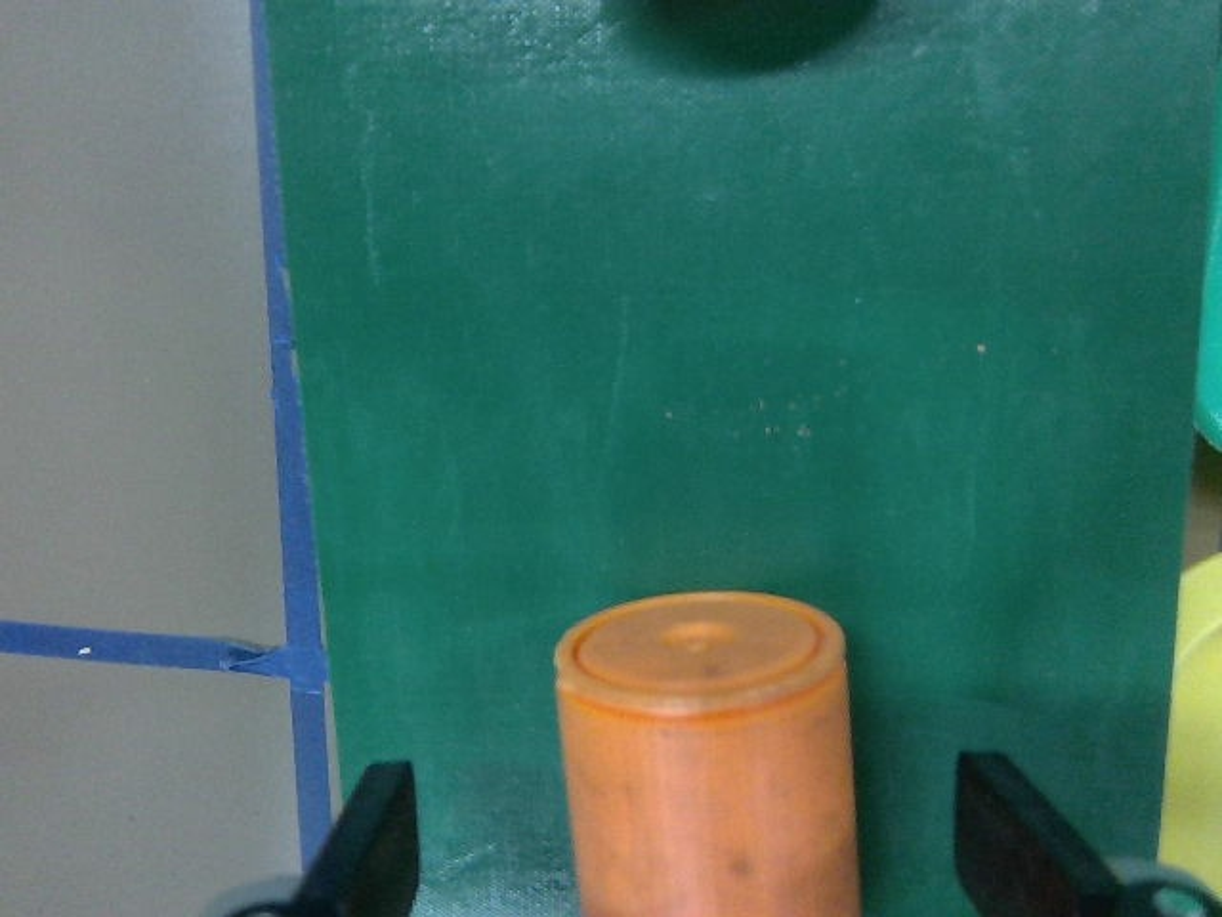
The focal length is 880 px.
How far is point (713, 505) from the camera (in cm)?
15.1
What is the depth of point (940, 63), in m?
0.134
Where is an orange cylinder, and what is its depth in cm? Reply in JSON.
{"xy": [701, 698], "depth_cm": 12.8}
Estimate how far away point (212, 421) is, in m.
0.239
